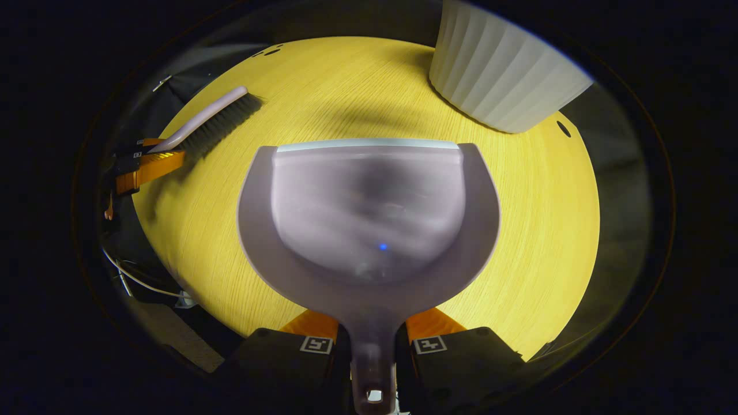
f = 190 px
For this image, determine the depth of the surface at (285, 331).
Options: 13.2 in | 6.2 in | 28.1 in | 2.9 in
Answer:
2.9 in
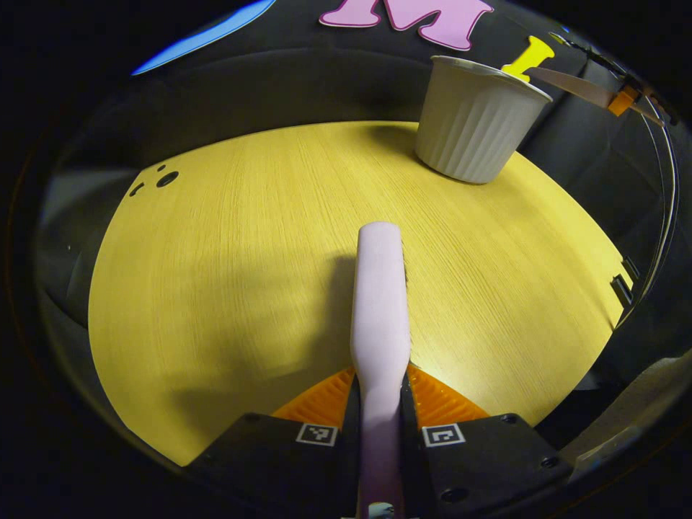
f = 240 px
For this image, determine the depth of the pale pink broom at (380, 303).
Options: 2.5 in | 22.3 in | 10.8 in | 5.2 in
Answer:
5.2 in
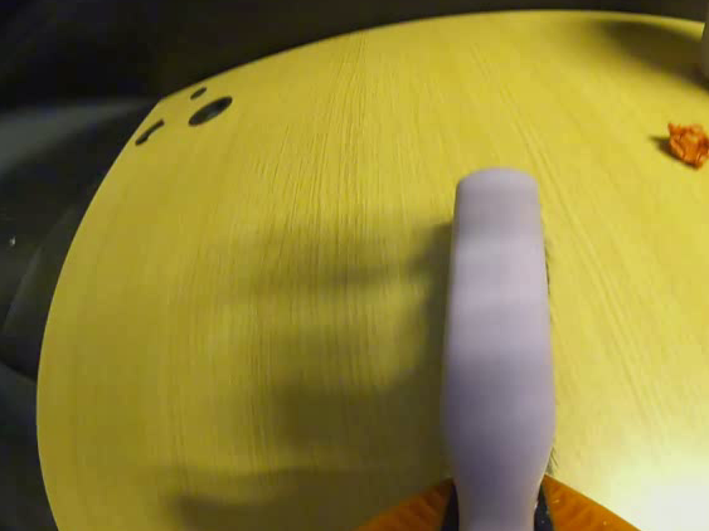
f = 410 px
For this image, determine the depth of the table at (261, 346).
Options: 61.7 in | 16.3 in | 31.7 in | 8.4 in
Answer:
8.4 in
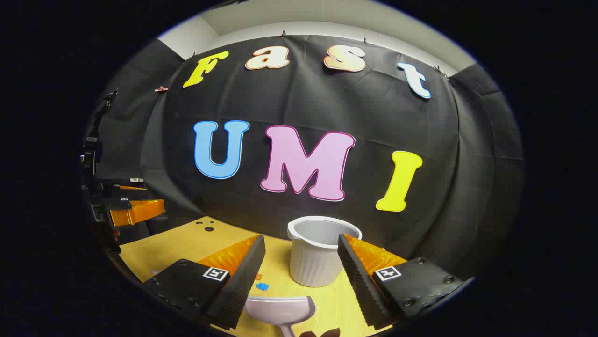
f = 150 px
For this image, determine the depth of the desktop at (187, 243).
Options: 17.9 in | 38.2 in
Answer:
17.9 in
